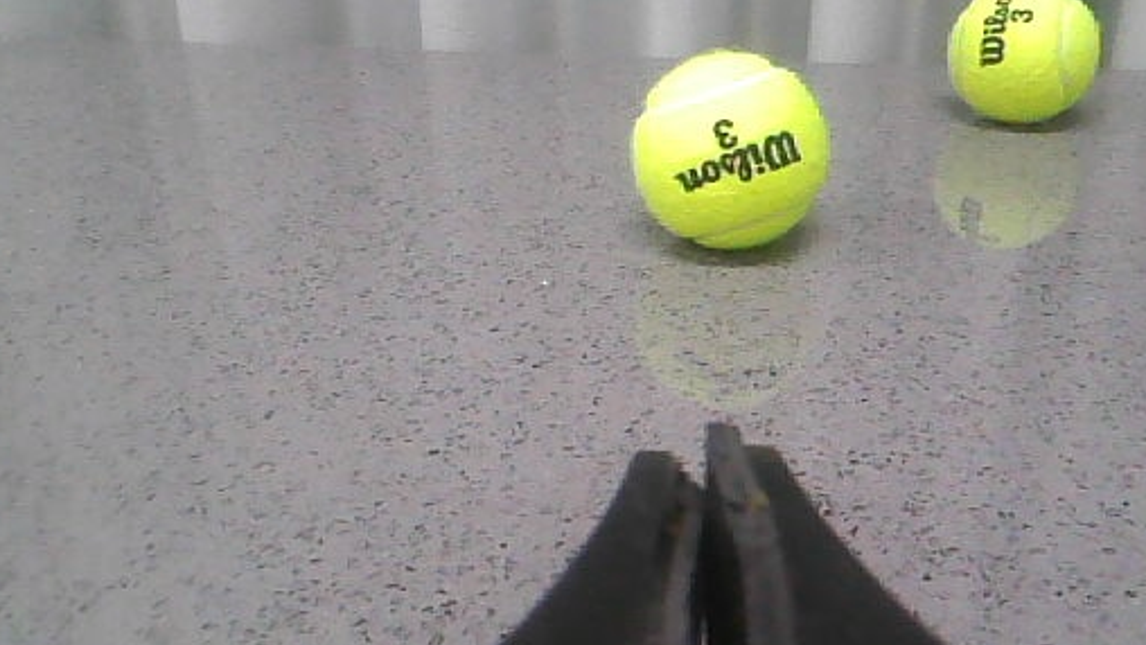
With the gripper opened to 1 inch, will the tennis ball near 729,134 fit between the fingers? Write 1 for yes and 0 for no.
=> 0
